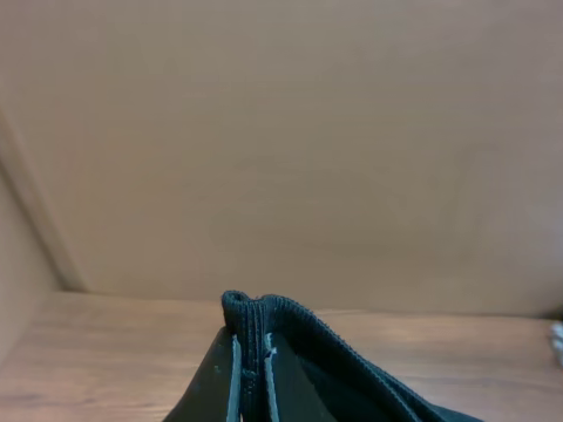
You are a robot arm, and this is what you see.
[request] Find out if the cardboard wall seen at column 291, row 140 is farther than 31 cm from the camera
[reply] yep
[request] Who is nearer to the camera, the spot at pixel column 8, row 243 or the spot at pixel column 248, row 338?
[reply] spot at pixel column 248, row 338
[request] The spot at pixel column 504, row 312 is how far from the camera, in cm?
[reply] 87.5
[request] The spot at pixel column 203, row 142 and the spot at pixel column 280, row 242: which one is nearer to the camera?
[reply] spot at pixel column 203, row 142
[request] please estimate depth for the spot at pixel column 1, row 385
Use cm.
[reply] 68.7
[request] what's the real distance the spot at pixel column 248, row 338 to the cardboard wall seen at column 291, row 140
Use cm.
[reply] 54.1
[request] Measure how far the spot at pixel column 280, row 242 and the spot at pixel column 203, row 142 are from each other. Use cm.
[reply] 25.3
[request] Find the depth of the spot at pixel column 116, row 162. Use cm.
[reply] 64.2
